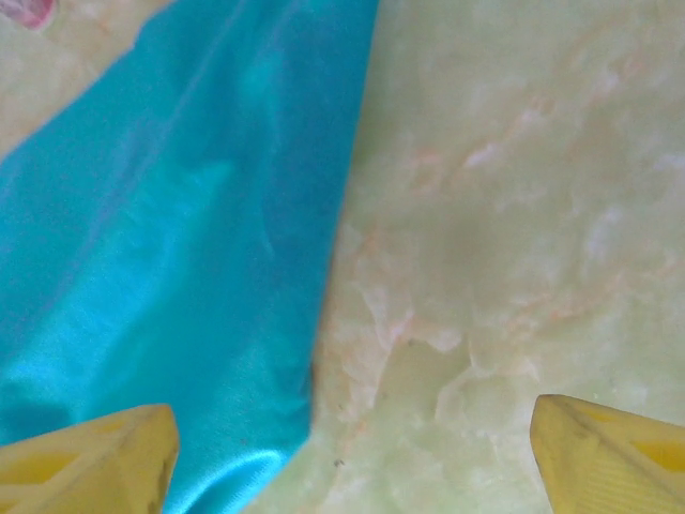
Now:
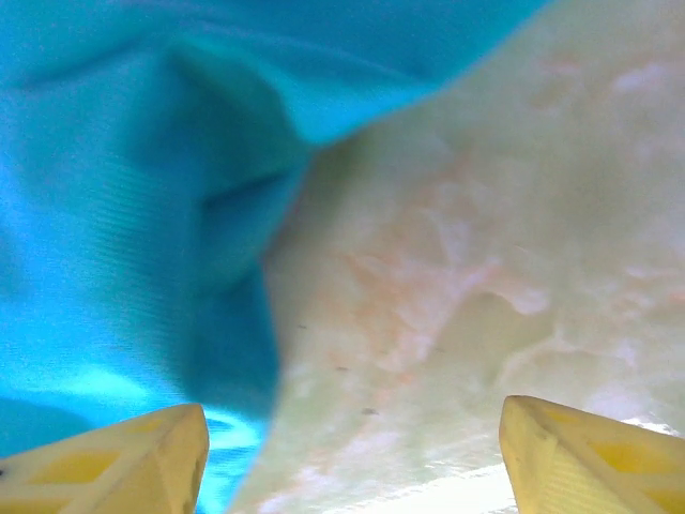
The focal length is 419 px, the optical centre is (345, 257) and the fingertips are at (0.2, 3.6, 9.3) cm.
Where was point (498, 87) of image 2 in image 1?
[385, 179]
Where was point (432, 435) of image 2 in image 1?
[394, 474]
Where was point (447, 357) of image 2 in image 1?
[391, 401]
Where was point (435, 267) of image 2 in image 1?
[366, 326]
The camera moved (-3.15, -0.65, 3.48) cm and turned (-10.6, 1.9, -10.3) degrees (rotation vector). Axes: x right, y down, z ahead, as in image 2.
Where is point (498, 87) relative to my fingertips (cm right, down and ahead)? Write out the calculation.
Match in image 1: (385, 179)
Lens distortion: small
Corrected for the turn = (385, 179) rotated by (10.6, -1.9, 10.3) degrees = (394, 104)
Parallax in x = 394 − 498 = -104 px
Pixels from centre = 394 − 345 = 49 px
Depth = (focal length × move right − pixels from centre × move ahead) ÷ parallax = (419 × (-3.15) − 49 × 3.48) ÷ (-104) = (-1319.85 − 170.52) ÷ (-104) = -1490.37 ÷ (-104) = 14.3 cm
Right of the camera = (x − centre x) × depth ÷ focal length = (498 − 345) × 14.3 ÷ 419 = 5.2 cm
Down from the camera = (y − centre y) × depth ÷ focal length = (87 − 257) × 14.3 ÷ 419 = -5.8 cm
Offset = (right, down, depth) − fingertips = (5.2, -5.8, 14.3) − (0.2, 3.6, 9.3) = (5.0, -9.4, 5.0) cm
Is that point where the fingertips would close? no
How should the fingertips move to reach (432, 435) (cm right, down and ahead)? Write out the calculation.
Match in image 1: (394, 474)
Lens distortion: small
Corrected for the turn = (394, 474) rotated by (10.6, -1.9, 10.3) degrees = (347, 387)
Parallax in x = 347 − 432 = -85 px
Pixels from centre = 347 − 345 = 2 px
Depth = (focal length × move right − pixels from centre × move ahead) ÷ parallax = (419 × (-3.15) − 2 × 3.48) ÷ (-85) = (-1319.85 − 6.96) ÷ (-85) = -1326.81 ÷ (-85) = 15.6 cm
Right of the camera = (x − centre x) × depth ÷ focal length = (432 − 345) × 15.6 ÷ 419 = 3.2 cm
Down from the camera = (y − centre y) × depth ÷ focal length = (435 − 257) × 15.6 ÷ 419 = 6.6 cm
Offset = (right, down, depth) − fingertips = (3.2, 6.6, 15.6) − (0.2, 3.6, 9.3) = (3.0, 3.0, 6.3) cm
Is that point where the fingertips would close? no
